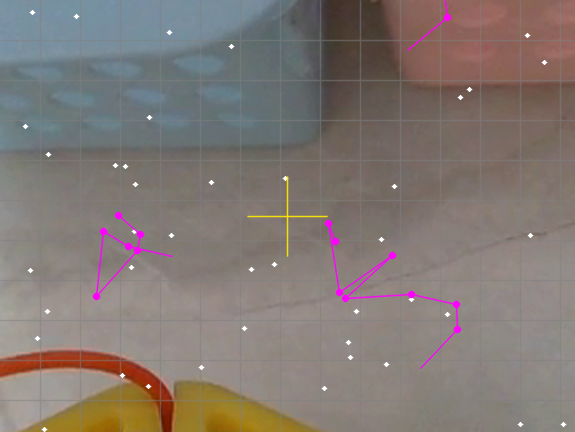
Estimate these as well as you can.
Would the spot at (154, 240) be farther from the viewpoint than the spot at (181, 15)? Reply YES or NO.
YES
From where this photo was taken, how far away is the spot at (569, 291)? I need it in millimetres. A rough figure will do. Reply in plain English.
Around 167 mm.
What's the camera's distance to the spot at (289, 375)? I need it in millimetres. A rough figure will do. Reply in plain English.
It's about 171 mm away.
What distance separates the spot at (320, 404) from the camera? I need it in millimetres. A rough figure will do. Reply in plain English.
Somewhere near 168 mm.
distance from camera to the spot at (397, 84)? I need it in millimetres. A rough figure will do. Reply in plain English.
The depth is 182 mm.
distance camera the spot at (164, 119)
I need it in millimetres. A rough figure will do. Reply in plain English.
Close to 163 mm.
